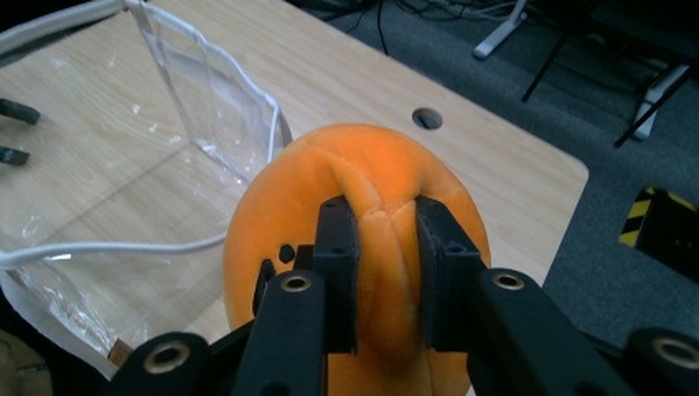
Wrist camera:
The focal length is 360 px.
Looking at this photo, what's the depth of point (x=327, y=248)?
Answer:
Its depth is about 7.5 cm.
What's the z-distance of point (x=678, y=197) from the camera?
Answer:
Maybe 137.3 cm.
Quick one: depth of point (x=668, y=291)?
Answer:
Depth: 115.1 cm.
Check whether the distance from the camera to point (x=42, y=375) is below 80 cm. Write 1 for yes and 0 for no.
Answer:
1
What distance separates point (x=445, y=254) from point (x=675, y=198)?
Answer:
About 178.1 cm apart.
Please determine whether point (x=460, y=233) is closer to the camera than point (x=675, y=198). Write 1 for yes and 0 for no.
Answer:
1
